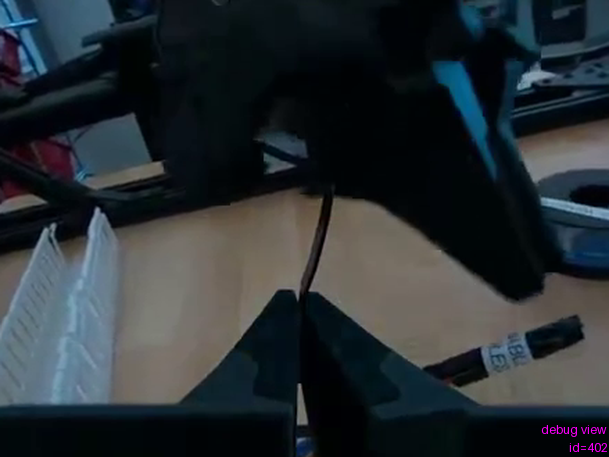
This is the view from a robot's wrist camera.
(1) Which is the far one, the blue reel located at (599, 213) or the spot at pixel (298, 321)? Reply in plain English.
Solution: Seen from the camera, of the blue reel located at (599, 213) and the spot at pixel (298, 321) the further one is the blue reel located at (599, 213).
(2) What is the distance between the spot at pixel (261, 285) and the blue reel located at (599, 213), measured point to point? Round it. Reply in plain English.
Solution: The actual distance between the spot at pixel (261, 285) and the blue reel located at (599, 213) is close to 20 cm.
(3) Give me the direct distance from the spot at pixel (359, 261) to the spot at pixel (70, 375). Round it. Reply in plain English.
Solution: Taking depth into account, the spot at pixel (359, 261) and the spot at pixel (70, 375) are 19 cm apart.
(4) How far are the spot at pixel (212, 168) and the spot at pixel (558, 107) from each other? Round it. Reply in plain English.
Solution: The direct distance between the spot at pixel (212, 168) and the spot at pixel (558, 107) works out to 40 cm.
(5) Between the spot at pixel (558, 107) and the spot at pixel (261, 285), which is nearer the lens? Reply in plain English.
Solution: Between the spot at pixel (261, 285) and the spot at pixel (558, 107), the one closer to the camera is the spot at pixel (261, 285).
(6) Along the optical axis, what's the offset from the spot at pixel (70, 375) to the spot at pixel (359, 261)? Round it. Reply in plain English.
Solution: The spot at pixel (359, 261) is more remote from the camera than the spot at pixel (70, 375) by 10 cm.
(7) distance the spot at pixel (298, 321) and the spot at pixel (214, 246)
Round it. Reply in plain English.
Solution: The vector from the spot at pixel (298, 321) to the spot at pixel (214, 246) has a length of 30 cm.
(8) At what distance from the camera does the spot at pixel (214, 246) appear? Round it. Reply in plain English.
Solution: The spot at pixel (214, 246) has a depth from the camera of 38 cm.
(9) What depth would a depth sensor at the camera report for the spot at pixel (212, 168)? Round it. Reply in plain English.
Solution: The camera is separated from the spot at pixel (212, 168) by 12 cm.
